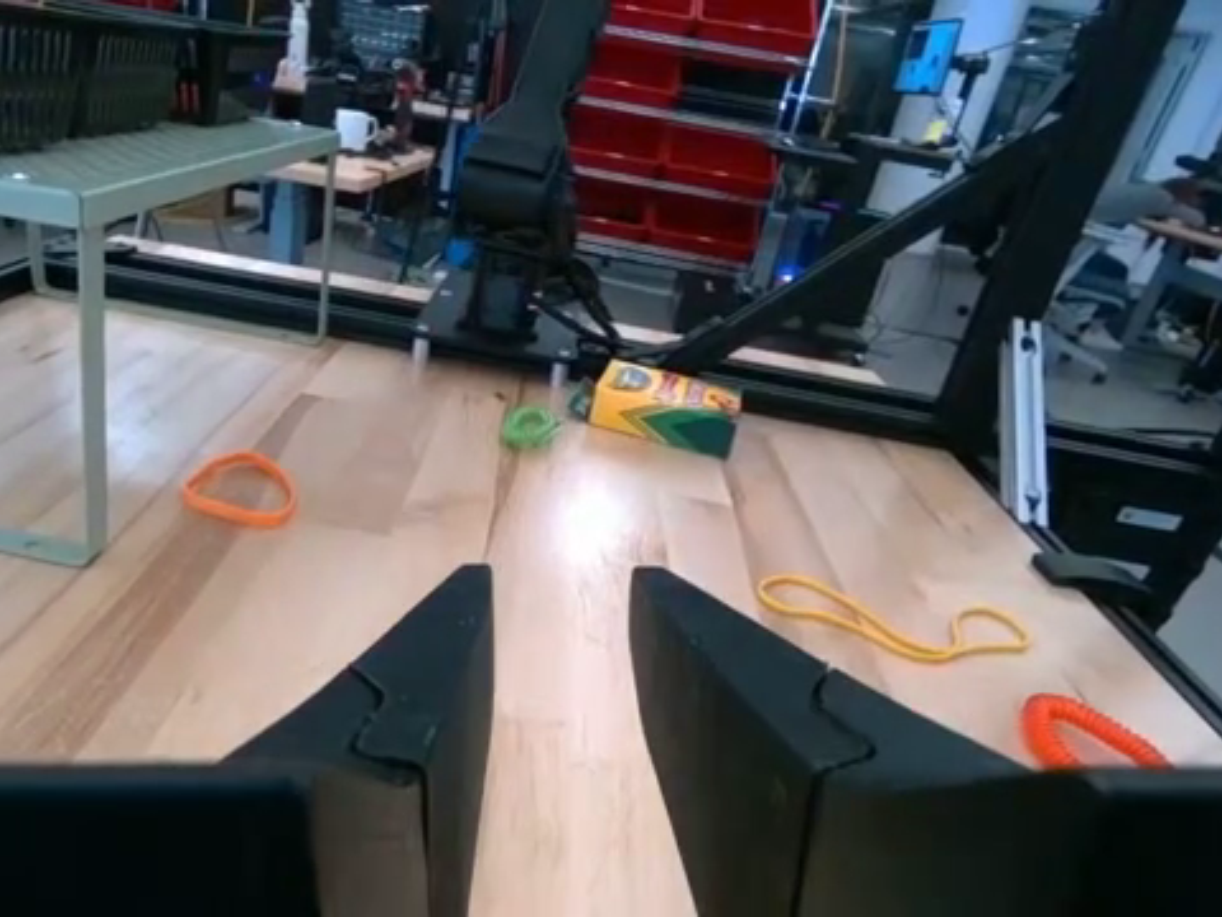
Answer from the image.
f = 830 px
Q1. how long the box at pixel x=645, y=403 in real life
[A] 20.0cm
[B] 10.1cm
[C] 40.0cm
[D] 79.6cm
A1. [B]

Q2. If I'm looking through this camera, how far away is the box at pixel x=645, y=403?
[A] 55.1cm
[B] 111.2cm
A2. [A]

